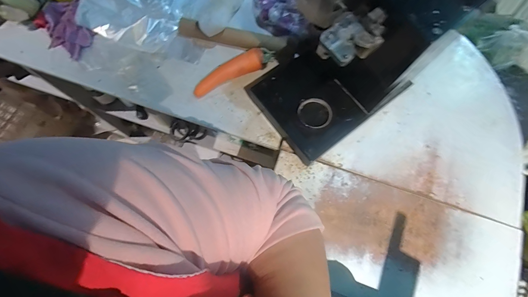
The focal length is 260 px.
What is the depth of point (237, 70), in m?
0.68
